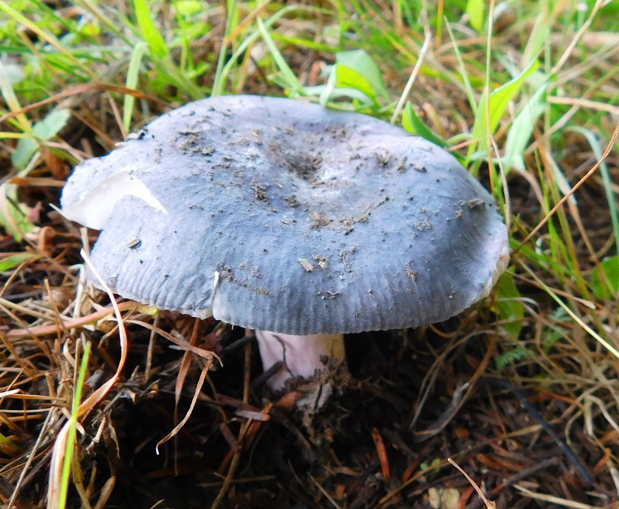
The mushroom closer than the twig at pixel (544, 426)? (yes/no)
Yes
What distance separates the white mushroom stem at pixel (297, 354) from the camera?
5.6 inches
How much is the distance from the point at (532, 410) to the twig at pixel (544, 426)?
0.2 inches
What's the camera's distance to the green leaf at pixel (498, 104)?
5.9 inches
